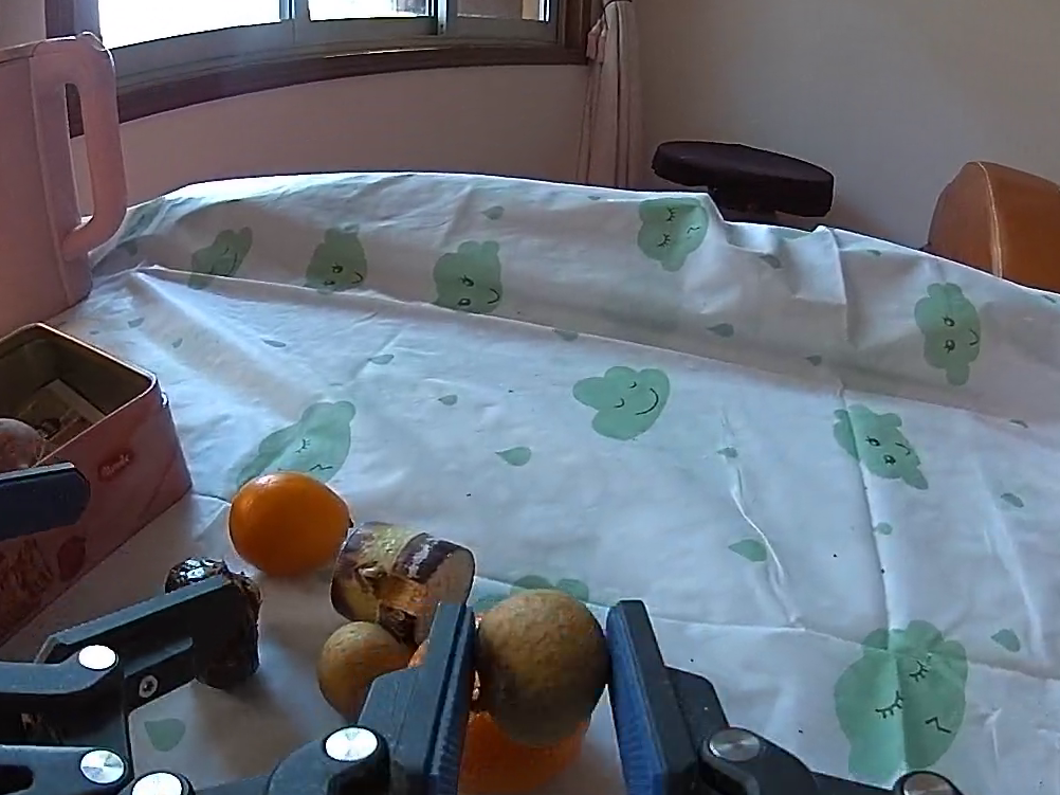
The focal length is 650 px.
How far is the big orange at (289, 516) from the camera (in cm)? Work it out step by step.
True size ~ 3.3 cm
Opposite edges: (289, 472), (289, 575)
Apparent size = 575 - 472 = 103 px
Depth = focal length * true size / apparent size = 650 * 3.3 / 103 = 20.8 cm
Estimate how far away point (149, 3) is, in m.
0.906
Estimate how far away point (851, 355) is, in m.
0.323
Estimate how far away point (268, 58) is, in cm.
115.2
